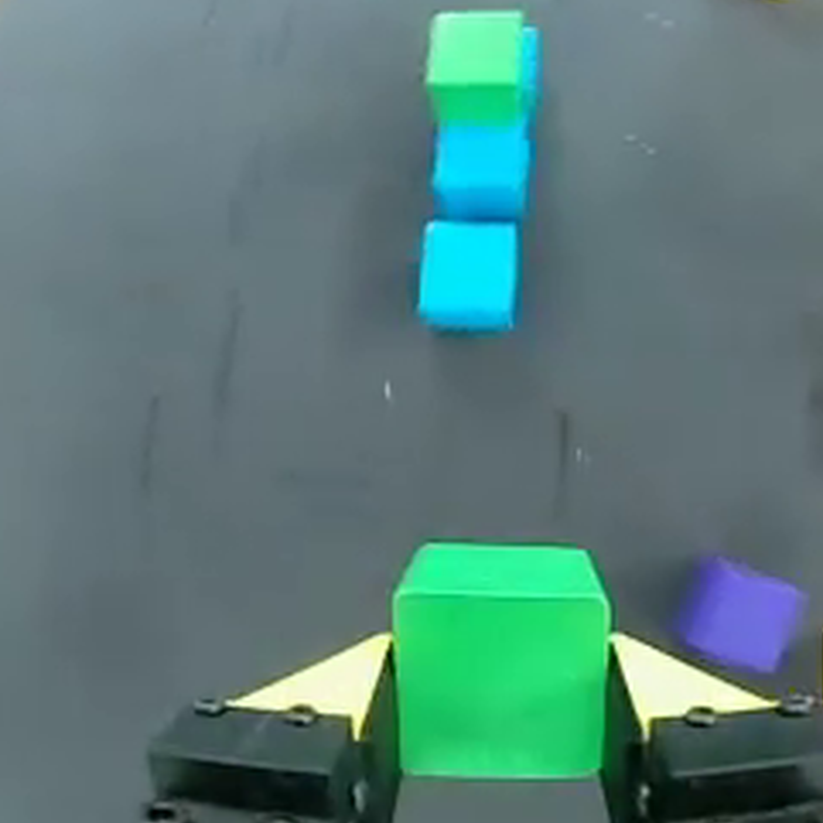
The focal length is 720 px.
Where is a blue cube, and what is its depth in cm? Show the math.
Location: (472, 257)
Endpoints: (421, 276), (517, 276)
Size in the image = 517 − 421 = 96 px
Real size ≈ 3.2 cm
Depth = focal length × real size / size in the image = 720 × 3.2 / 96 = 24.0 cm
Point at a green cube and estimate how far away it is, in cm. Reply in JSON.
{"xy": [503, 630], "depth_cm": 9.8}
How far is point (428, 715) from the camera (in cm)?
9.7
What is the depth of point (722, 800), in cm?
6.5
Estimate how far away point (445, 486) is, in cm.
25.6
